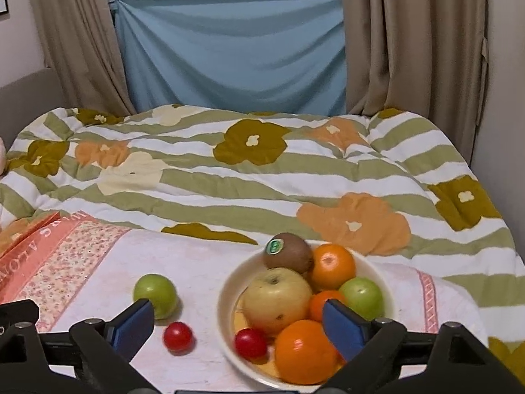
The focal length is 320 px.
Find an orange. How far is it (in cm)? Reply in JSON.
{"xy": [304, 350], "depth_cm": 26.1}
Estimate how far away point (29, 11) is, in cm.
117.3
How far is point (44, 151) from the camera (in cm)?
110.4
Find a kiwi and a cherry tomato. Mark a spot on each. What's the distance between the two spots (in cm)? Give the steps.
Kiwi: pixel (286, 251), depth ≈ 34.6 cm
Cherry tomato: pixel (178, 337), depth ≈ 32.0 cm
Difference across the image ≈ 14.6 cm
Depth difference = 34.6 - 32.0 = 2.6 cm
Straight-line distance = √(difference across the image² + depth difference²) = √(14.6² + 2.6²) = 14.8 cm
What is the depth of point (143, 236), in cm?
49.3
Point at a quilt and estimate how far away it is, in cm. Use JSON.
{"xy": [231, 178], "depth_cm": 92.6}
